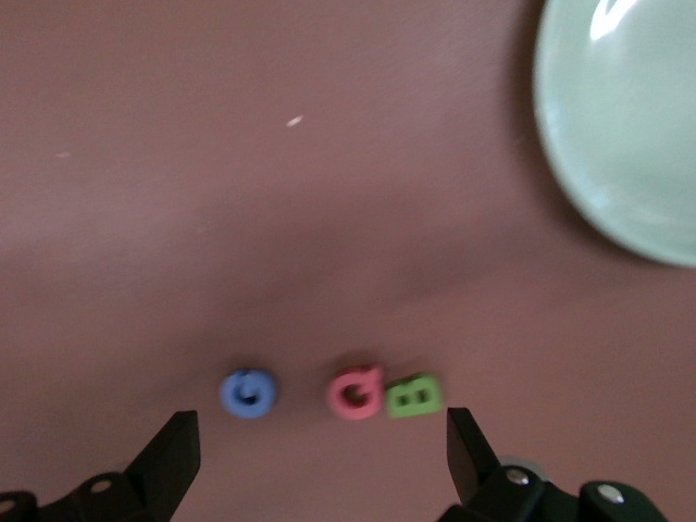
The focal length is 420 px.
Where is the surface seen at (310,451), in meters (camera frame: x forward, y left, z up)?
(0.279, 0.027, -0.126)

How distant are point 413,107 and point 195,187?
12.8 centimetres

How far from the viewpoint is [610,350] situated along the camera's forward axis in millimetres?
249

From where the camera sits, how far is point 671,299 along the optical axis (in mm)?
239

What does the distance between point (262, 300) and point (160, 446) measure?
13.4cm

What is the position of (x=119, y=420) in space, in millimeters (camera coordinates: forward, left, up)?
(280, 155, -106)

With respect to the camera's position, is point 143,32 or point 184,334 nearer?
point 143,32

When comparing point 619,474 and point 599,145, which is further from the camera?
point 619,474

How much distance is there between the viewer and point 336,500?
11.33 inches

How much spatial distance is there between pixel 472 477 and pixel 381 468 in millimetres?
182

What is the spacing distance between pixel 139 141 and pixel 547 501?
0.801ft

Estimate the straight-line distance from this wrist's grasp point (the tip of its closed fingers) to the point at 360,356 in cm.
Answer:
9.6

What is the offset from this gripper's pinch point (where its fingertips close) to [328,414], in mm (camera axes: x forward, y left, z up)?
(107, 3, -38)

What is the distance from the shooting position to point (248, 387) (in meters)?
0.261

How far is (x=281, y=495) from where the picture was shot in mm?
289

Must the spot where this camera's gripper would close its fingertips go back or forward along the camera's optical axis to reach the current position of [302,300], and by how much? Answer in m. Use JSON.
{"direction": "forward", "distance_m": 0.087}

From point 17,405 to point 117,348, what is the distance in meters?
0.088

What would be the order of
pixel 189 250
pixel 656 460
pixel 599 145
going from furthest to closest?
pixel 656 460, pixel 189 250, pixel 599 145

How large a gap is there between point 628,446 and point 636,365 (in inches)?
2.24

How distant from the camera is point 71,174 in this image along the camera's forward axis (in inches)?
9.38

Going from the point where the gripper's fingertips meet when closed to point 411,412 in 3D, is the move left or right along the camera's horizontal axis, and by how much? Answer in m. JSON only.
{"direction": "right", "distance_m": 0.048}

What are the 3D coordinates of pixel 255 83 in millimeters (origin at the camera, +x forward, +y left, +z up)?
(221, 50, 95)

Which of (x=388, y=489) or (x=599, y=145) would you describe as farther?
(x=388, y=489)

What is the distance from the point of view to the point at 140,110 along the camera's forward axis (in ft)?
0.745

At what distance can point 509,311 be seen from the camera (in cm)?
24.6

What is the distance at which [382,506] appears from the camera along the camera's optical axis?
28.7 centimetres

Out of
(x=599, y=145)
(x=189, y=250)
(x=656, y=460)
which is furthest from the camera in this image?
(x=656, y=460)
